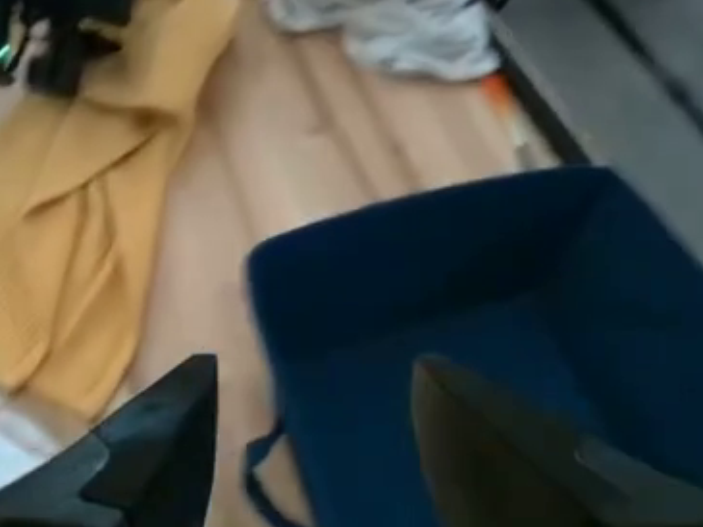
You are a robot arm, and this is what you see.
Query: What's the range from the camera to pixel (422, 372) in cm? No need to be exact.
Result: 11 cm
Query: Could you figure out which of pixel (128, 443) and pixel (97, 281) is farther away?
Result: Pixel (97, 281)
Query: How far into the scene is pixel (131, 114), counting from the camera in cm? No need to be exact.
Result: 56 cm
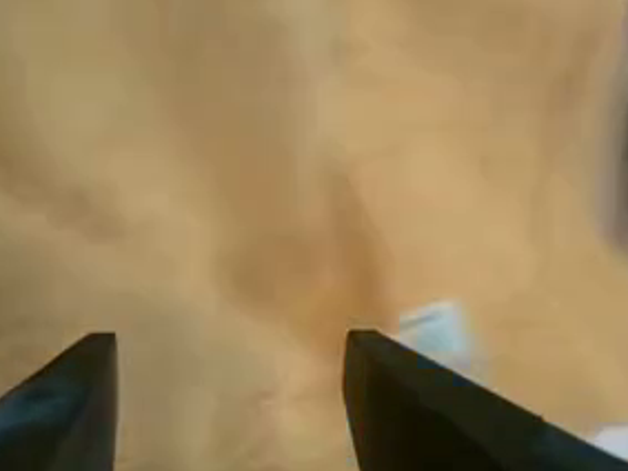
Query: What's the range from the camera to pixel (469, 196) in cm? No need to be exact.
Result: 25 cm
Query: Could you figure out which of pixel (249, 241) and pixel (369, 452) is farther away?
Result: Pixel (249, 241)
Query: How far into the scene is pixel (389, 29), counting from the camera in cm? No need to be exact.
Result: 23 cm
